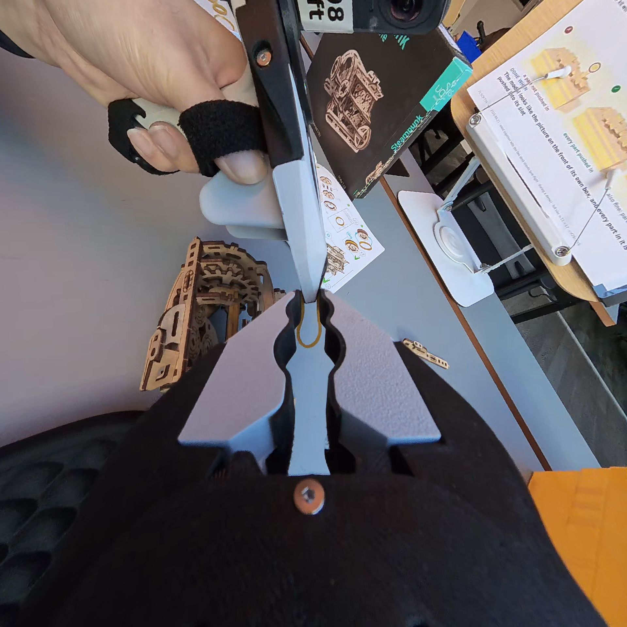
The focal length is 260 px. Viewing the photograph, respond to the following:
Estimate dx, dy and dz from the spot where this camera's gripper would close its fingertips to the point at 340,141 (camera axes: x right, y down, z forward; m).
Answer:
(0.038, -0.217, 0.199)

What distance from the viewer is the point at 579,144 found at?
0.291 metres

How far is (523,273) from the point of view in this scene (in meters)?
1.155

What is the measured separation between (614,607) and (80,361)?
1.256 feet

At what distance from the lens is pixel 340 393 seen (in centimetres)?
7.6

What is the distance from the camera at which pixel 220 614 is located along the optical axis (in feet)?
0.124

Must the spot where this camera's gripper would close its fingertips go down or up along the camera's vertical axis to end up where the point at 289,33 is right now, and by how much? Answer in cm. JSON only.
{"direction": "up", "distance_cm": 10.8}

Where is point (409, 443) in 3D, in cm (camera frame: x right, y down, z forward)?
(2.3, 3.1, 6.3)

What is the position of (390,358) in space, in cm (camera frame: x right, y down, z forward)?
(2.6, 1.5, 8.8)

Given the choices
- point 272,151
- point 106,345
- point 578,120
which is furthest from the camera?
point 578,120

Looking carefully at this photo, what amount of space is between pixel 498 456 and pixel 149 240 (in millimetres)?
241

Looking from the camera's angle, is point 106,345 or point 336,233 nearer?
point 106,345

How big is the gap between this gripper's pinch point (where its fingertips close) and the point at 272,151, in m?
0.071

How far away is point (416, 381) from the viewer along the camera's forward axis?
0.079 m

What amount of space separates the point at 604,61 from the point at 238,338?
468mm

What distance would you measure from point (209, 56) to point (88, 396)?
0.628 feet

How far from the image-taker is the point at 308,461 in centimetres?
20.3

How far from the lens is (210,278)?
6.14 inches

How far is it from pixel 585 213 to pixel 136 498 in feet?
1.442

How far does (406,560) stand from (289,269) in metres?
0.242

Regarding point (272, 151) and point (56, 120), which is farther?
point (56, 120)

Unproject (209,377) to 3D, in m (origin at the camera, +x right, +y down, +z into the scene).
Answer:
(-0.032, 0.020, 0.081)

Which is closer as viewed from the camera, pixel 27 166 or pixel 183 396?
pixel 183 396

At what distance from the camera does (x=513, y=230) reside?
114.0 cm

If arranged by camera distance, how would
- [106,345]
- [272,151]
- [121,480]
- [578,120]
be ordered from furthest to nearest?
[578,120] → [106,345] → [272,151] → [121,480]

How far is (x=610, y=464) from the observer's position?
89.85 inches

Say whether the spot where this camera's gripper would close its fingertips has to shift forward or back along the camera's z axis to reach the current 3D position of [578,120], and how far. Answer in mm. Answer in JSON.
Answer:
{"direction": "forward", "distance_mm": 137}
